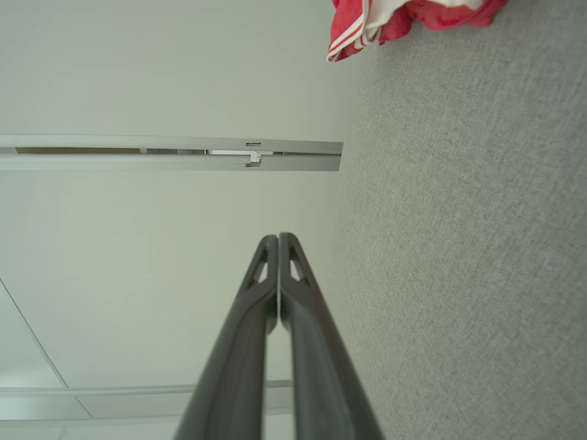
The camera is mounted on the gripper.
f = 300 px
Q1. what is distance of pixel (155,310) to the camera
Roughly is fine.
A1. 96 centimeters

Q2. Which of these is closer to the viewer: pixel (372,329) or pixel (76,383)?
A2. Pixel (372,329)

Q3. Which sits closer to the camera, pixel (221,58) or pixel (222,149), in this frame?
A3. Pixel (221,58)

